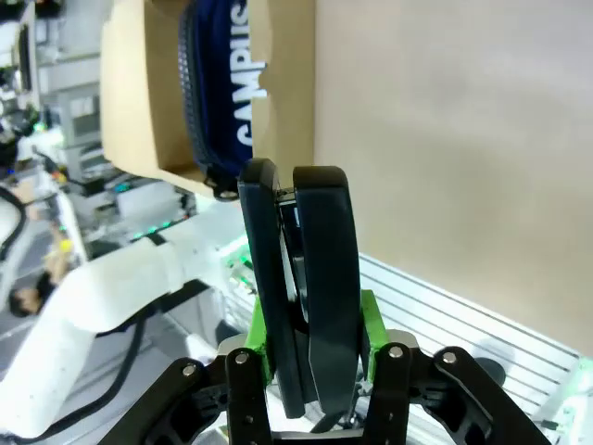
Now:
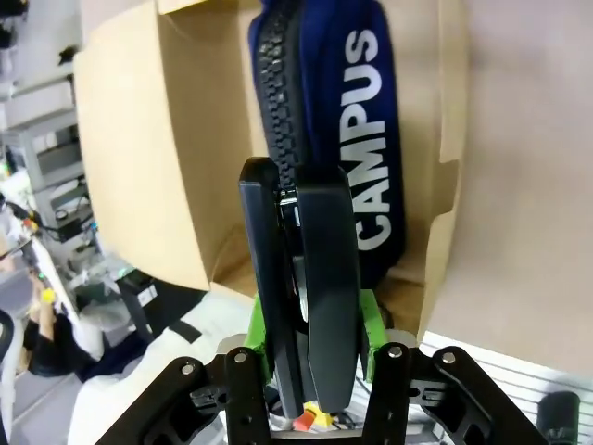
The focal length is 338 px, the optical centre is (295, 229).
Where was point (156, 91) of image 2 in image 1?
[140, 44]
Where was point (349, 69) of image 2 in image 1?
[235, 27]
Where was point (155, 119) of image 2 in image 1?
[139, 61]
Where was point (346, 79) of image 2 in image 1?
[231, 32]
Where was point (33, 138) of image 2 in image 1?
[71, 100]
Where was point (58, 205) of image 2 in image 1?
[87, 167]
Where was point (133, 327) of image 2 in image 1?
hidden
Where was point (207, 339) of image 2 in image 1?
[168, 244]
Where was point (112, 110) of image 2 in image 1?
[119, 58]
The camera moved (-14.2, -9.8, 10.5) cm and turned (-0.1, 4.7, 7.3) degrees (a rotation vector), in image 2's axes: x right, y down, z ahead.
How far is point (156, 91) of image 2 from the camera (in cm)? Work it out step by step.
Same point in image 1: (140, 44)
Lens distortion: too large to triangulate
Estimated depth: about 21.9 cm
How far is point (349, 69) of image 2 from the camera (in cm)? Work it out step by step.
Same point in image 1: (235, 27)
Lens distortion: too large to triangulate
Estimated depth: about 18.1 cm
